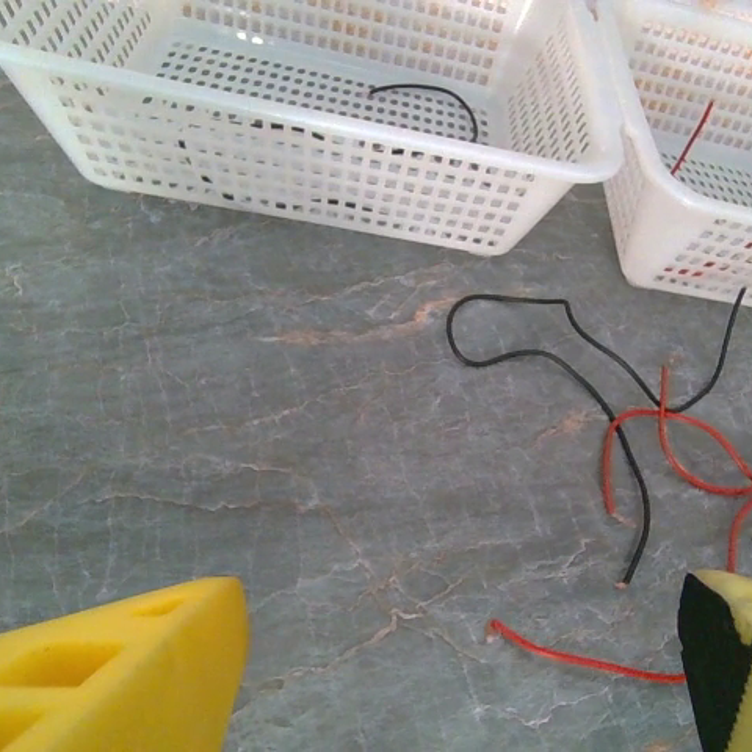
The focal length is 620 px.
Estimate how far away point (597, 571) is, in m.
0.32
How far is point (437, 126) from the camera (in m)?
0.49
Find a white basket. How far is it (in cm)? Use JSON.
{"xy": [224, 102], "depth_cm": 28.8}
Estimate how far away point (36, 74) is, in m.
0.28
